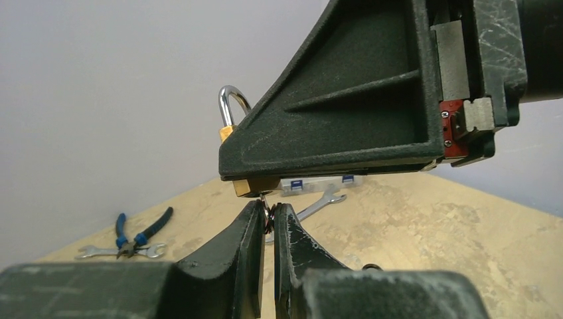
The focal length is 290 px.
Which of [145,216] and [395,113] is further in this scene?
[145,216]

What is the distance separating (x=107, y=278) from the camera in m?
0.032

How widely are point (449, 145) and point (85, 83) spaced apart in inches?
23.90

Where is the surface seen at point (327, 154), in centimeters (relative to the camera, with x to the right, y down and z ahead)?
(1.5, -0.3, 10.1)

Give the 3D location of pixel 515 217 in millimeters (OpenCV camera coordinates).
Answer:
(439, 106, 539)

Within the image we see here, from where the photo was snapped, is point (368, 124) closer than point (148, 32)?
Yes

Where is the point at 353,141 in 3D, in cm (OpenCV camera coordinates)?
(2.3, -0.7, 9.8)

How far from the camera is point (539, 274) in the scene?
0.429 metres

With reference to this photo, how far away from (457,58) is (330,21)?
44 mm

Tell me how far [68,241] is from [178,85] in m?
0.389

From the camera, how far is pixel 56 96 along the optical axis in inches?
19.39

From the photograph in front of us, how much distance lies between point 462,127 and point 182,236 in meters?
0.564

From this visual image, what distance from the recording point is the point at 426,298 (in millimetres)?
31

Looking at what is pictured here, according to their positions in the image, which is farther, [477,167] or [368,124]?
[477,167]

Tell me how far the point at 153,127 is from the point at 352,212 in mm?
462

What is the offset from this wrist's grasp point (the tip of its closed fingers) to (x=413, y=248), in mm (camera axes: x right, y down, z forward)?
(229, 125, 342)

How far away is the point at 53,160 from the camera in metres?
0.516

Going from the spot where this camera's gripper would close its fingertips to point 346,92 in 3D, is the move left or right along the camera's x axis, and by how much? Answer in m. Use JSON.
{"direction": "right", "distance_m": 0.028}

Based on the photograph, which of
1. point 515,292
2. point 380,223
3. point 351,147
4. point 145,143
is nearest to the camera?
point 351,147

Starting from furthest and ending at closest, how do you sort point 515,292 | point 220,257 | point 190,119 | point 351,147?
point 190,119 > point 515,292 > point 351,147 > point 220,257

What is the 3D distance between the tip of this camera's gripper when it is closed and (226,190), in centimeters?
56.8

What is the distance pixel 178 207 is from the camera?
2.125 feet

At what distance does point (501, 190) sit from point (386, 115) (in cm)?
70.2

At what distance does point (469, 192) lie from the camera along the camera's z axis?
620 millimetres

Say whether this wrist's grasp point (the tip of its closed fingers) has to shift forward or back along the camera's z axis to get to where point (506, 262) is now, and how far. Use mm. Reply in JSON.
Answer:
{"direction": "forward", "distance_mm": 302}

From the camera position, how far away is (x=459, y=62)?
0.302ft

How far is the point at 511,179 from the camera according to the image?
608mm
